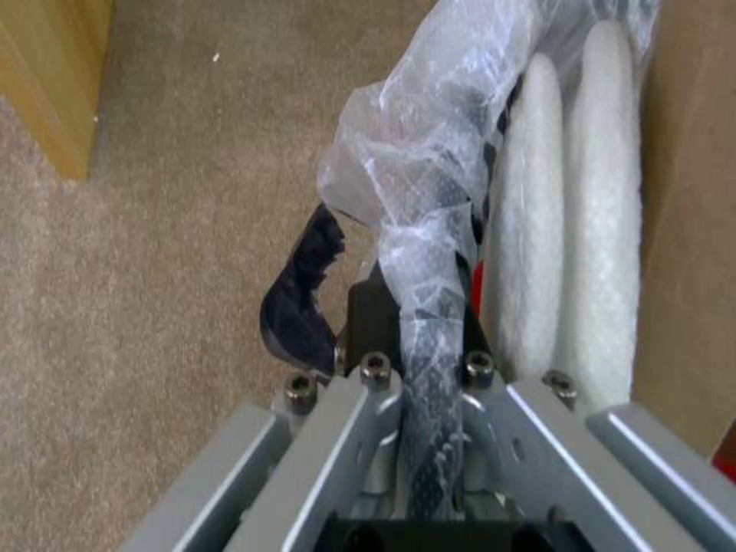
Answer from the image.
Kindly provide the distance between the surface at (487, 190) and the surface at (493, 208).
0.6cm
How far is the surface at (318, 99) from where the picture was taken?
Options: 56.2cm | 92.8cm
56.2cm
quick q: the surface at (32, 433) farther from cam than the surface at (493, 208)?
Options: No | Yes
Yes
